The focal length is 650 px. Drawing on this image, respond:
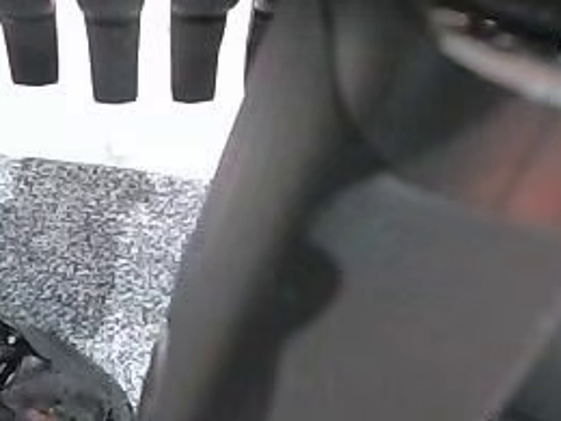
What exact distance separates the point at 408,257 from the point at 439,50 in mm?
18

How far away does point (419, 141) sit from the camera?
53 millimetres

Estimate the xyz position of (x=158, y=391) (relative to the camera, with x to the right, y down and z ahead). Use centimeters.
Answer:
(-1.6, 2.3, 8.6)

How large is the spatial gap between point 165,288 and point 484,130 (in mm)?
461

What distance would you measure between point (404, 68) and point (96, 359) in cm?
46.1

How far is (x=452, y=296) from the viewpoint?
0.061 m

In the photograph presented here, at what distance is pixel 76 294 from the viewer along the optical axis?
473 millimetres

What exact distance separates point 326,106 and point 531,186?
0.016 meters

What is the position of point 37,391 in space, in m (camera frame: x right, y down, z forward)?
(-0.160, 0.120, 0.428)

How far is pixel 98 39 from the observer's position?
15.9cm

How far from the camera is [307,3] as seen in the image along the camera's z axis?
2.18 inches

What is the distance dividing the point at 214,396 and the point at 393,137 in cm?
3.7

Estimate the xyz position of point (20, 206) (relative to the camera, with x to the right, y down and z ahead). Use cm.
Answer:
(-19.3, -0.2, 46.5)

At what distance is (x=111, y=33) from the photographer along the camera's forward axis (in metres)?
0.157

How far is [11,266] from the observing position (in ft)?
1.504

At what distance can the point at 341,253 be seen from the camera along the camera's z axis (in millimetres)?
59

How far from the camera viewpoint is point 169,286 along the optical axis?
49.8 centimetres
